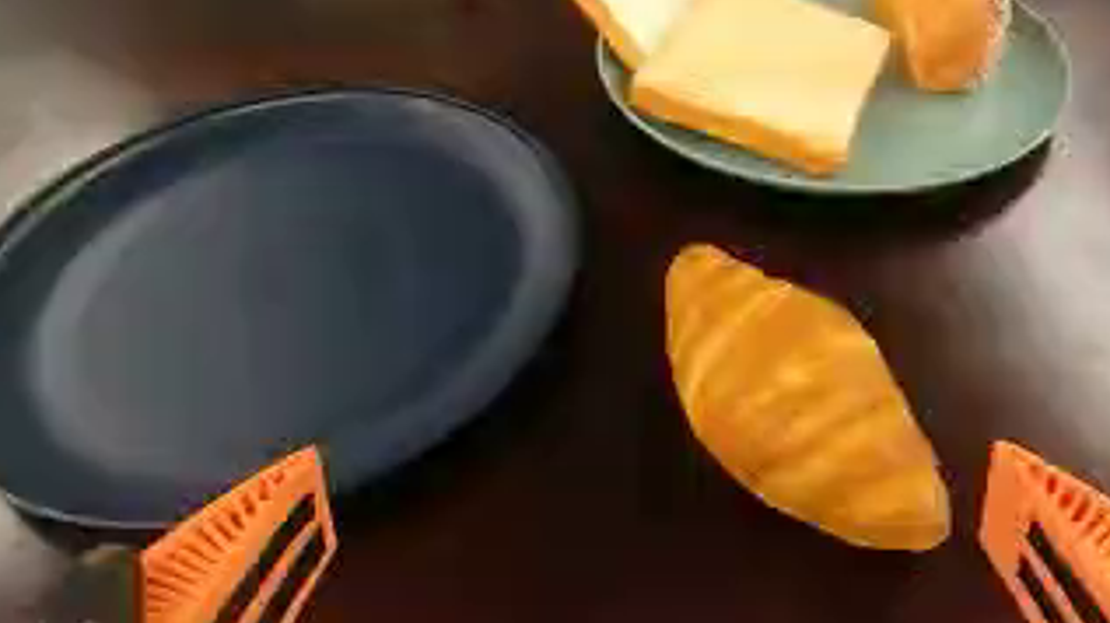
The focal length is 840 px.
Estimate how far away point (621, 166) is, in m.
0.42
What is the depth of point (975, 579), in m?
0.27
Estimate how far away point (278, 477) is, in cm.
16.2
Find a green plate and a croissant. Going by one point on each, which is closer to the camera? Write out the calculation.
Green plate: pixel (922, 138), depth ≈ 42.6 cm
Croissant: pixel (789, 393), depth ≈ 26.8 cm
Depths: 26.8 < 42.6
Closer: croissant
